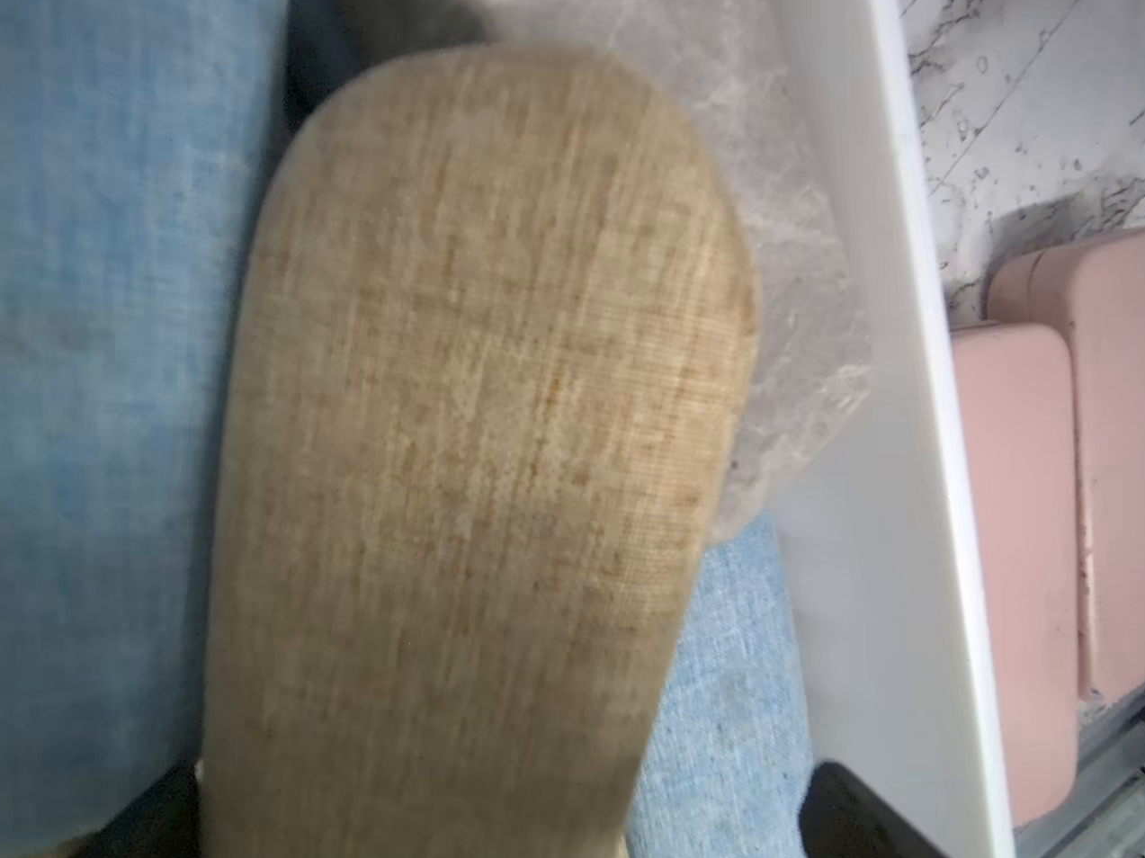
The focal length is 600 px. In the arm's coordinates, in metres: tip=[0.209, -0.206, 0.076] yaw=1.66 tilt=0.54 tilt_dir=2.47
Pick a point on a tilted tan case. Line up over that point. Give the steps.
Tilted tan case: pixel (480, 464)
Going straight down, the gripper lands at: (490, 792)
Error right in the picture ≈ -0.008 m
Error up in the picture ≈ 0.051 m
Picture right, in the arm's axes = (cos(yaw), sin(yaw)) = (cos(1.66), sin(1.66)) = (-0.089, 0.996)
Picture up, in the arm's axes = (-sin(yaw), cos(yaw)) = (-0.996, -0.089)
Move = error right * picture right + error up * picture up = -0.008 * (-0.089, 0.996) + 0.051 * (-0.996, -0.089) = (-0.050, -0.013) m
New position = tip + move = (0.209, -0.206) + (-0.050, -0.013) = (0.159, -0.219) m
Length of the move = sqrt((-0.050)^2 + (-0.013)^2) = 0.052 m
Lined up before moving (within 0.02 m)? 0.052 >= 0.02, so no
